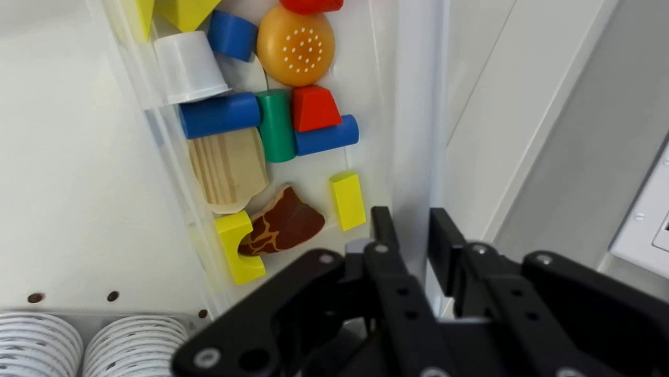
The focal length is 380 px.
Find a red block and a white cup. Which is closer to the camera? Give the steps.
Red block: at (316, 115), depth ~ 34.7 cm
White cup: at (189, 66), depth ~ 27.9 cm
Comparison: 27.9 < 34.7
Closer: white cup
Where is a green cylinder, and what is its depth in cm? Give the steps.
Pixel: (275, 127)
Edges: (270, 90), (280, 161)
Apparent size = sqrt((280 - 270)**2 + (161 - 90)**2) = 72 px
True size ~ 6.3 cm
Distance from the camera = focal length * true size / apparent size = 380 * 6.3 / 72 = 33.2 cm
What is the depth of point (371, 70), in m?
0.39
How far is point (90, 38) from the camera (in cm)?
28.0
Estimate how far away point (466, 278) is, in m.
0.12
